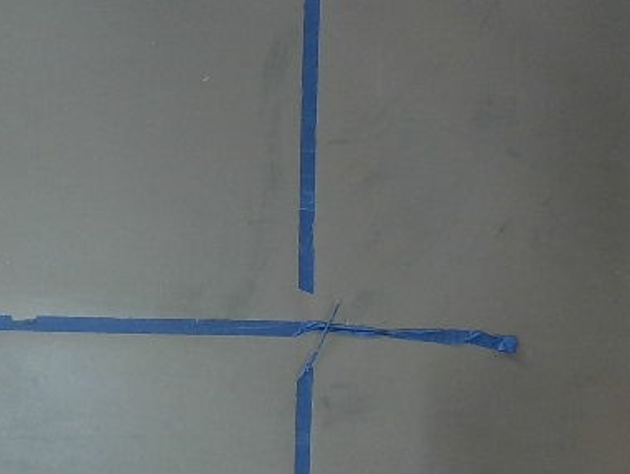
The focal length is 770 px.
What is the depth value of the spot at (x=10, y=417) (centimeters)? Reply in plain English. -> The camera is separated from the spot at (x=10, y=417) by 49.0 cm.
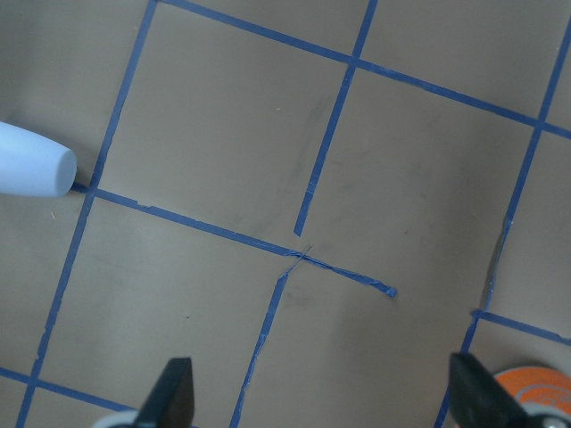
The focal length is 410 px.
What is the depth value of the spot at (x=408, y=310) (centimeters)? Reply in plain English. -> The camera is separated from the spot at (x=408, y=310) by 50.1 cm.
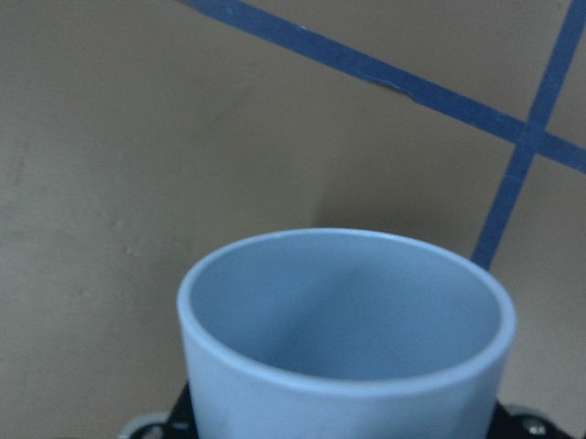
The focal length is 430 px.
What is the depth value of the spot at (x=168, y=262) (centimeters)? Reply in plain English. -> The camera is separated from the spot at (x=168, y=262) by 17.5 cm.
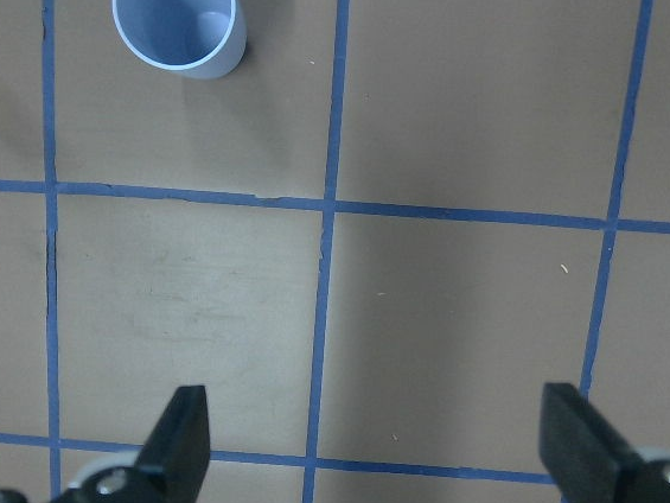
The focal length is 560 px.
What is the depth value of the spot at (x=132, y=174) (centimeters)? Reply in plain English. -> The camera is separated from the spot at (x=132, y=174) by 47.4 cm.
